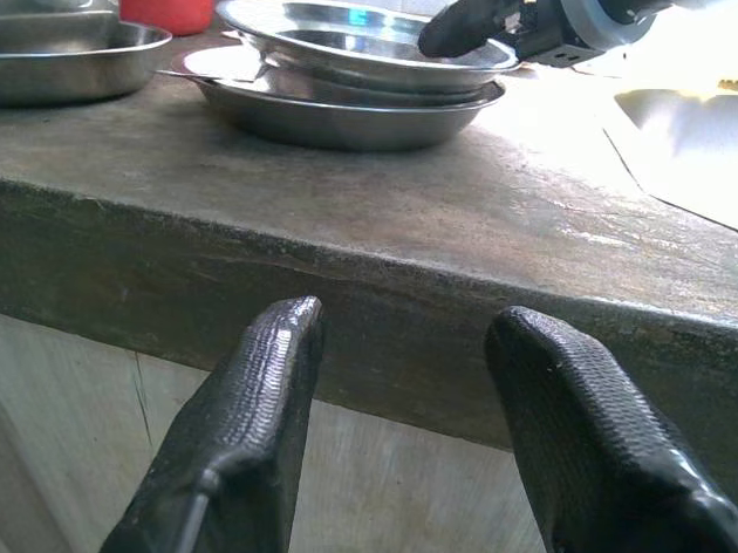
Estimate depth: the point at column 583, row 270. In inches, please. It's about 6 in away.
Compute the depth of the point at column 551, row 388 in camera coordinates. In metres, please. Its depth is about 0.07 m.
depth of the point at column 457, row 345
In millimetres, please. Estimated at 166 mm.
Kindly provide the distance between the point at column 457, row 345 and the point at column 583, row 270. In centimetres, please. About 5 cm apart.
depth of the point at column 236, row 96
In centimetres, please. Depth: 22 cm.
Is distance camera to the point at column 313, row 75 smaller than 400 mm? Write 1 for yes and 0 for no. 1
